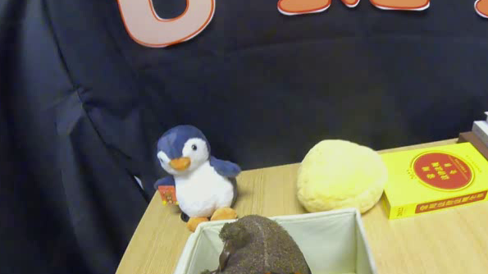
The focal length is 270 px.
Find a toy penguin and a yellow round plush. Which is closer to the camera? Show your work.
Toy penguin: pixel (205, 174), depth ≈ 48.0 cm
Yellow round plush: pixel (344, 174), depth ≈ 41.5 cm
Comparison: 41.5 < 48.0
Closer: yellow round plush
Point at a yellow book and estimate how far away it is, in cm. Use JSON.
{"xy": [442, 176], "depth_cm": 45.9}
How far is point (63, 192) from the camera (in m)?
0.606
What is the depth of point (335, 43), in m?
0.547
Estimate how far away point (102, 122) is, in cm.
69.4
